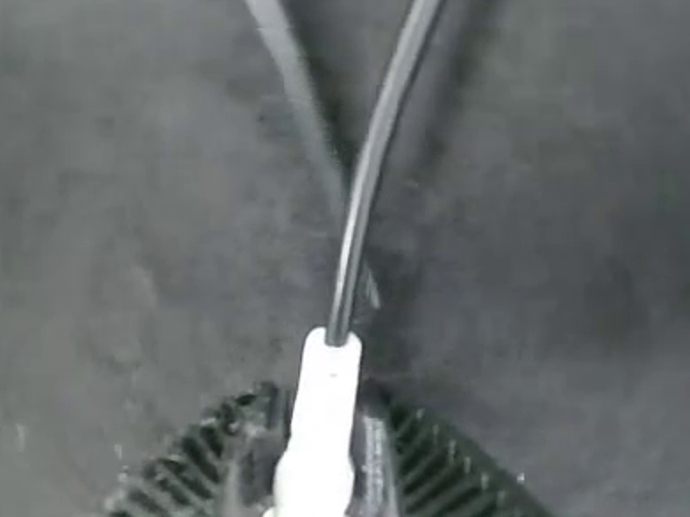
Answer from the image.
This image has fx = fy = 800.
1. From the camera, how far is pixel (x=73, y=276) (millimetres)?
The camera is 128 mm from pixel (x=73, y=276).
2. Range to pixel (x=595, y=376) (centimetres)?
13.2 cm or so.
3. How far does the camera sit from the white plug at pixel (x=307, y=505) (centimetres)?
Depth: 11.7 cm.
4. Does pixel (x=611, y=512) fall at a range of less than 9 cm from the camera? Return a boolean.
False
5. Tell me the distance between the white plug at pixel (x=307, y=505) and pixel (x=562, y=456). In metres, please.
0.050 m
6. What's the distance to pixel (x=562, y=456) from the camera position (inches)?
The depth is 5.6 in.
